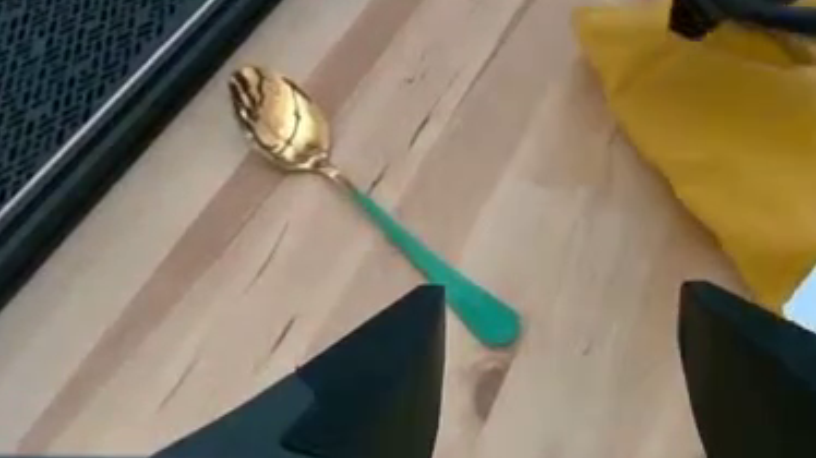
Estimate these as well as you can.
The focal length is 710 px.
Prompt: How far off are the gripper fingertips from the cloth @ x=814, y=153? In m, please. Roughly is fine.
Response: About 0.31 m

Prompt: Could you estimate how far the spoon @ x=282, y=116 is from the camera? In m, please. Roughly is fine.
Response: About 0.36 m

Prompt: left or right for the spoon @ x=282, y=116
Response: Left

